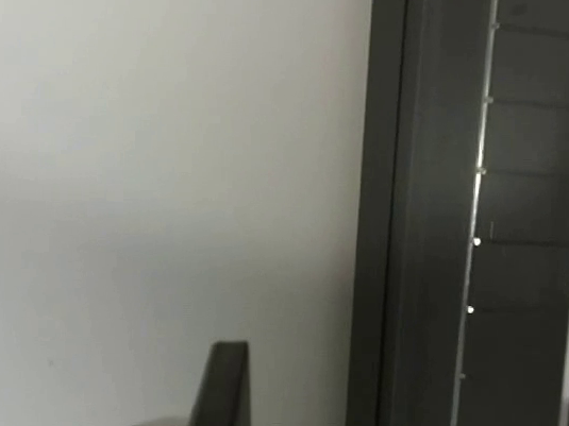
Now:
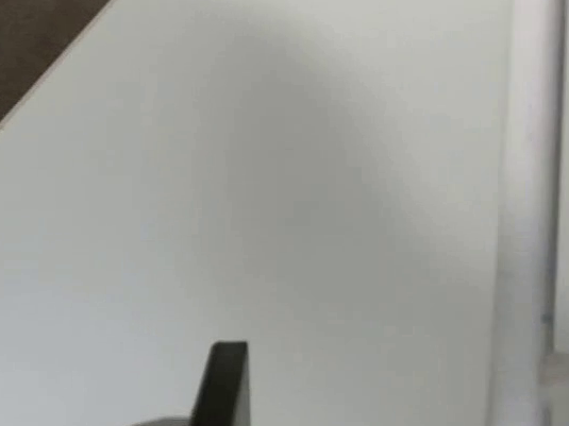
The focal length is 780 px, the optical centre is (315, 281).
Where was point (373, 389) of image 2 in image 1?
out of view
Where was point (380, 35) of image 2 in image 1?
out of view
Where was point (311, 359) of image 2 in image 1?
out of view
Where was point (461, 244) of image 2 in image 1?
[0, 173]
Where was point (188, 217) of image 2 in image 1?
out of view
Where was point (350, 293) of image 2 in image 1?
out of view
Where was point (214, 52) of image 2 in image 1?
out of view
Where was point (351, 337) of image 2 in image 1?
out of view
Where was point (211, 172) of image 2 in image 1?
out of view
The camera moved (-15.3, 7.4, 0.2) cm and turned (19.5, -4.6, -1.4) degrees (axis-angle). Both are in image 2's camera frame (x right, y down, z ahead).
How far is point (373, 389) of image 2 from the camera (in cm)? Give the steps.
Same point in image 1: out of view, so can't triangulate
Estimated depth ≈ 28.6 cm
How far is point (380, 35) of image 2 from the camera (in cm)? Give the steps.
Same point in image 1: out of view, so can't triangulate
Estimated depth ≈ 31.0 cm
